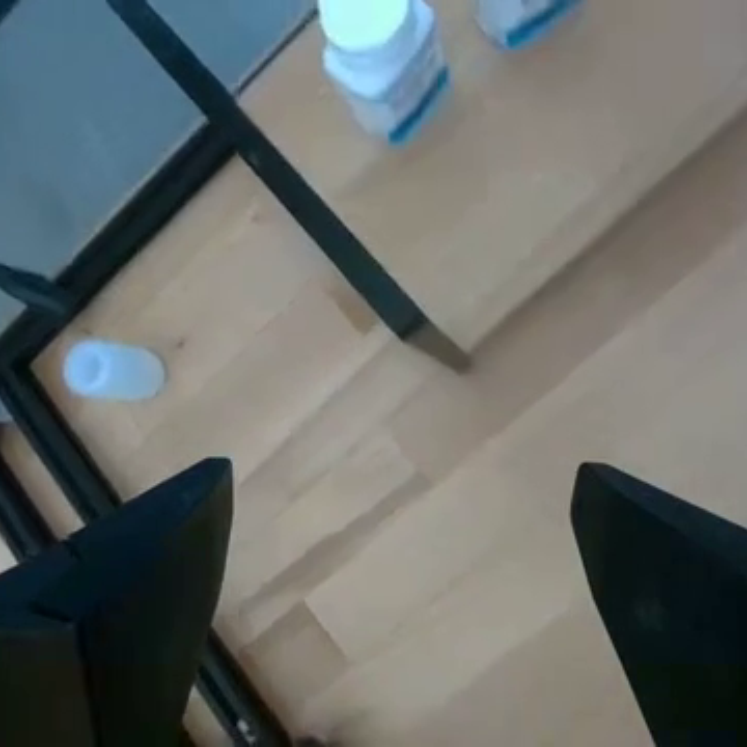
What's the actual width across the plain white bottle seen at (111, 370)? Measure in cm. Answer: 3.4 cm
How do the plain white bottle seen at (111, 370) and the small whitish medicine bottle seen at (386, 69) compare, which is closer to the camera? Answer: the small whitish medicine bottle
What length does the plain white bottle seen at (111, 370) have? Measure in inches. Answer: 2.5 in
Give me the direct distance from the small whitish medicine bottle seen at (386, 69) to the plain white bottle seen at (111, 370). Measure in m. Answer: 0.222 m
